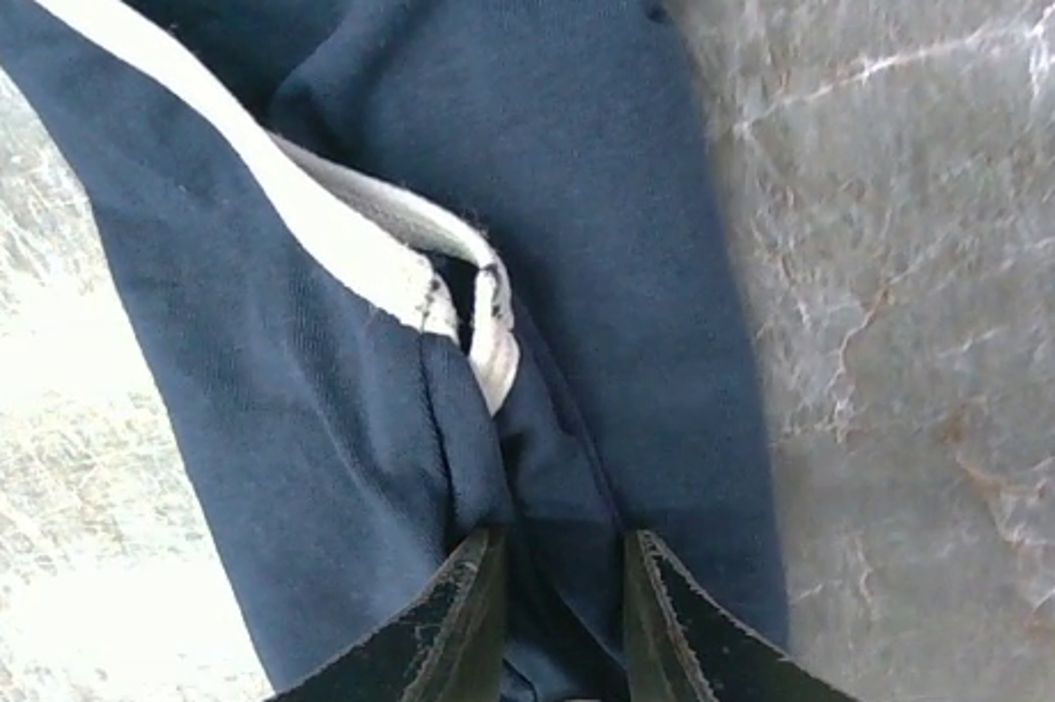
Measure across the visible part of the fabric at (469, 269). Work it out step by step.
Physical size ≈ 9.1 cm
Endpoints: (136, 332), (719, 223)
Size in pixels = √((719 − 136)² + (332 − 223)²) = 593 px
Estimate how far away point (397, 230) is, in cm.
12.0
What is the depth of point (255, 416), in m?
0.137
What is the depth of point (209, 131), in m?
0.121
